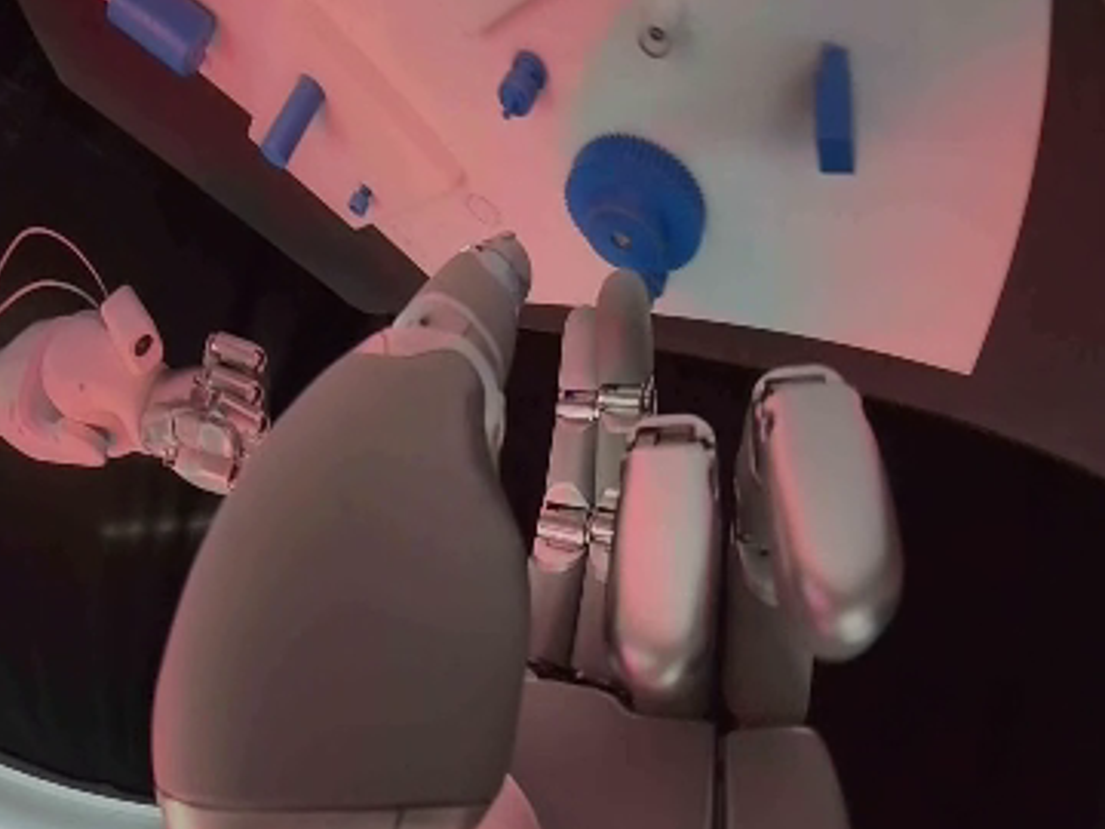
> Measured side to side, is the disc at pixel (633,204) larger than 40 mm? Yes or no?
yes
> What's the distance from my viewpoint to the disc at pixel (633,204), in mm? A rough figure will do.
156 mm
